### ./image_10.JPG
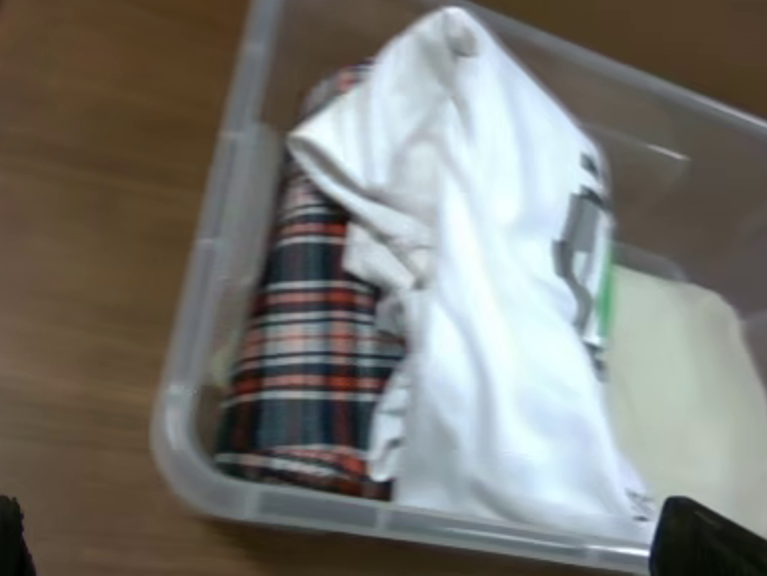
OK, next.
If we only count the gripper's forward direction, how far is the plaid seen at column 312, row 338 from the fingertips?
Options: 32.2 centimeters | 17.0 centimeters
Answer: 17.0 centimeters
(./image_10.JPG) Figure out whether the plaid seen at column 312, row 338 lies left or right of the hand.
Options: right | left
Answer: left
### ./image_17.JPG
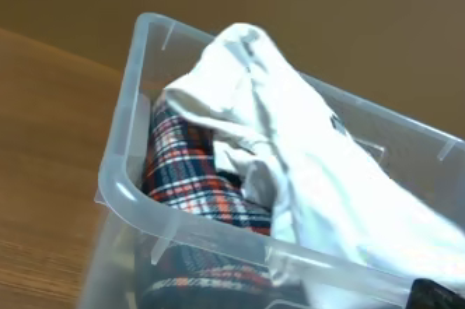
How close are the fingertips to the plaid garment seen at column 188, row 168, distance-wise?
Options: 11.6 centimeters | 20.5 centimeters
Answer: 20.5 centimeters
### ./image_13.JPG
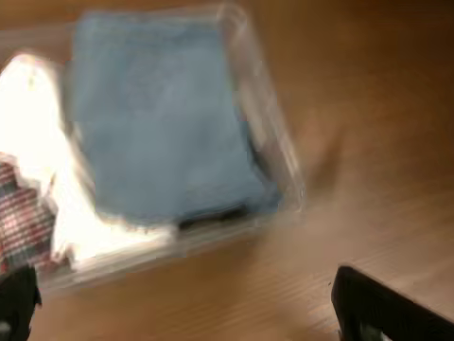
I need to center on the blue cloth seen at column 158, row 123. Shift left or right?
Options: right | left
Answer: left
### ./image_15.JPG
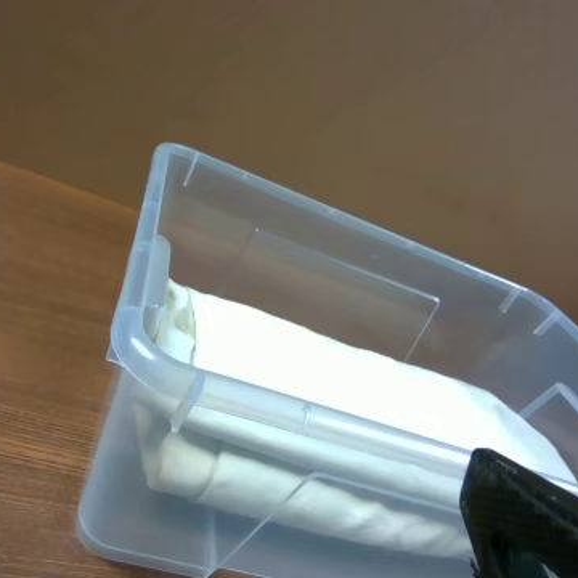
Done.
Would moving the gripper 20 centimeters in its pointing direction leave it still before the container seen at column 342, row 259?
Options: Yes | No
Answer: Yes
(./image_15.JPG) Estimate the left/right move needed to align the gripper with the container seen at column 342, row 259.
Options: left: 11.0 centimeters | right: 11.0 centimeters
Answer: right: 11.0 centimeters
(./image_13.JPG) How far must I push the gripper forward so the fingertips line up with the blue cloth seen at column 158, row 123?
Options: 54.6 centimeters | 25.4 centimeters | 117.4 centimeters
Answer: 25.4 centimeters
